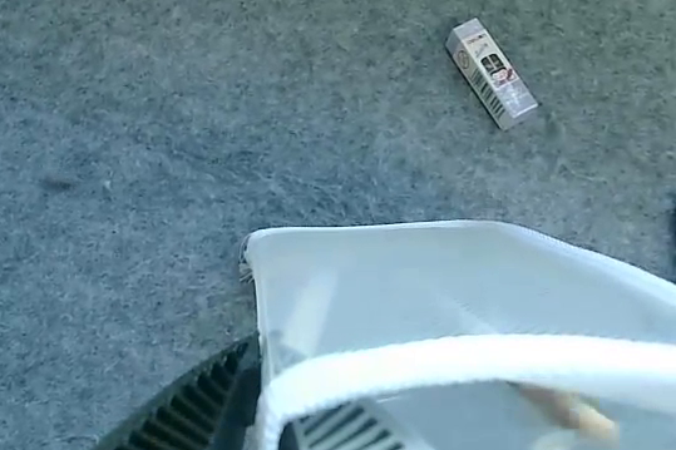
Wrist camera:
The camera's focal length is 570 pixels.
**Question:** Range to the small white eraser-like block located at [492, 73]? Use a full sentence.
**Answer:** From where the picture was taken, the small white eraser-like block located at [492, 73] is about 291 mm away.

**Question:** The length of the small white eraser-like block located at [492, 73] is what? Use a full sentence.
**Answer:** In real life, the small white eraser-like block located at [492, 73] is about 61 mm long.

